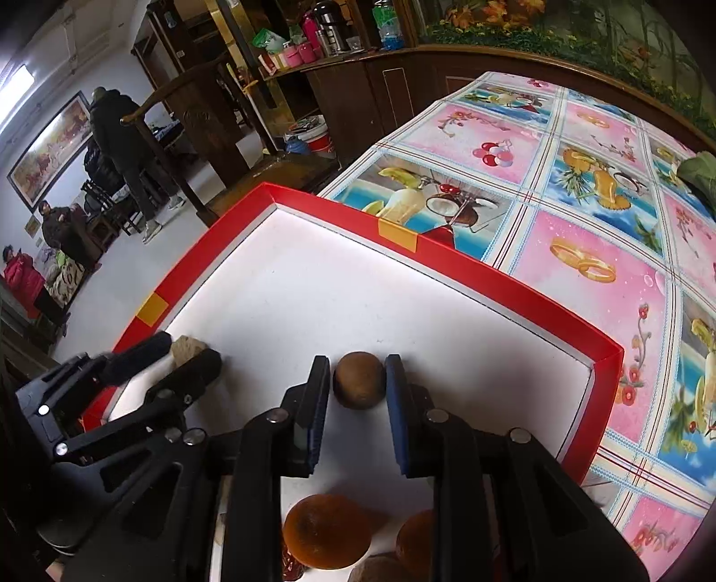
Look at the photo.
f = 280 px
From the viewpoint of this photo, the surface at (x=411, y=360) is 127 mm away.
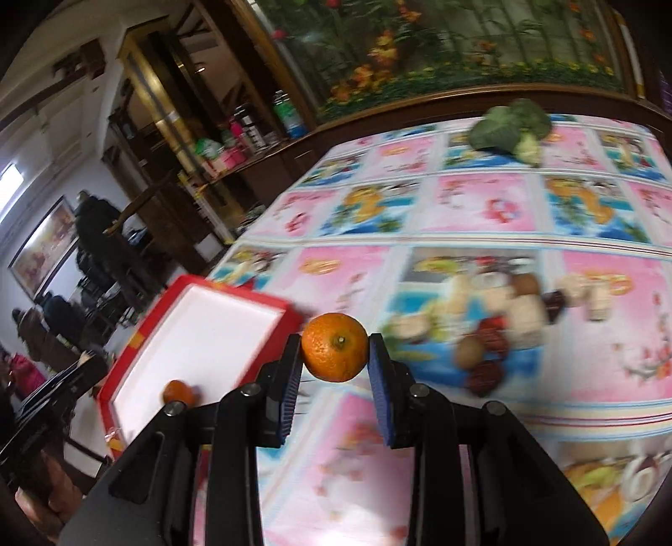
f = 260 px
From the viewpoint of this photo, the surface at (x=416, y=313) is 186 mm away.
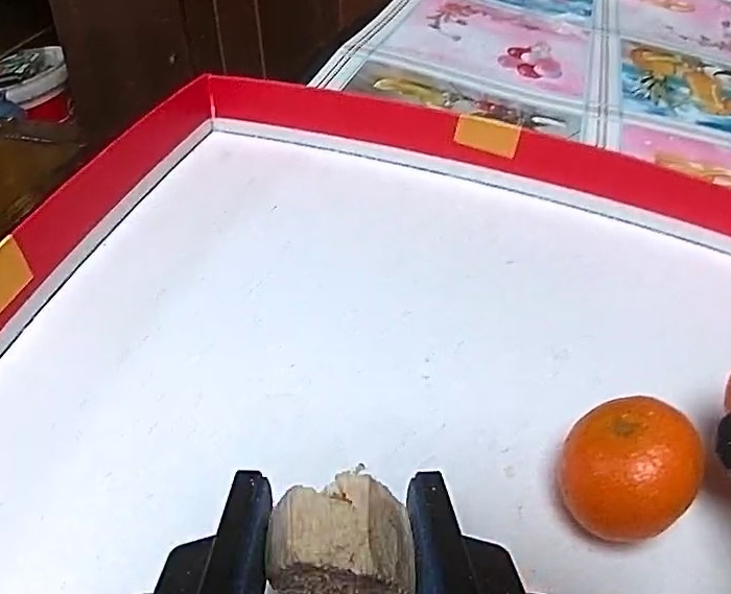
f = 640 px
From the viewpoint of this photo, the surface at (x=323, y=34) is 1425 mm away.
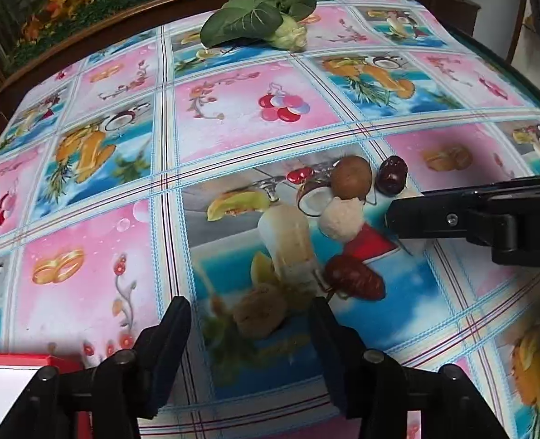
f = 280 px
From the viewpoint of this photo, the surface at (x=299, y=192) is 161 mm away.
